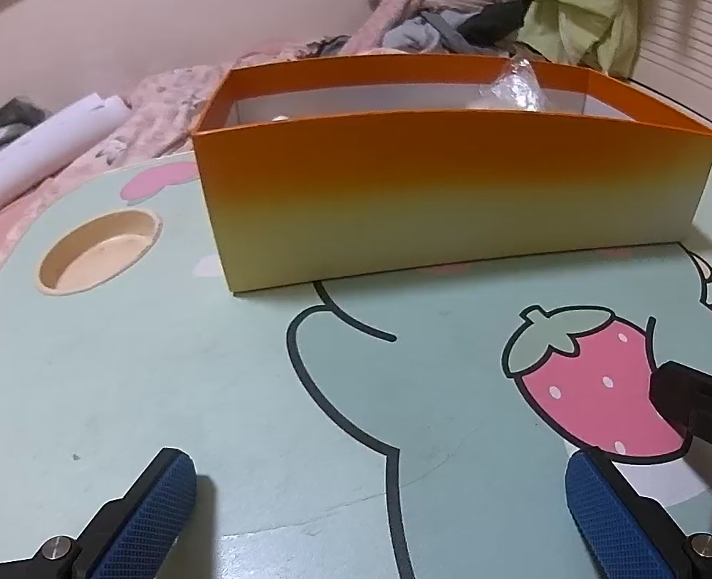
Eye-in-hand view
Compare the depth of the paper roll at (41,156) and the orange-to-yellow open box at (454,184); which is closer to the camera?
The orange-to-yellow open box

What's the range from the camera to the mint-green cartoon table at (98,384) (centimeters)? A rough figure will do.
14 centimeters

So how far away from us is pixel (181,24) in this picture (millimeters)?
1082 millimeters

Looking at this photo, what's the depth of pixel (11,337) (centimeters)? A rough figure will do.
16 centimeters

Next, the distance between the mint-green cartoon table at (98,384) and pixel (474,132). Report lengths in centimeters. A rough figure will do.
16 centimeters

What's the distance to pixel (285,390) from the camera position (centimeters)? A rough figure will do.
14 centimeters

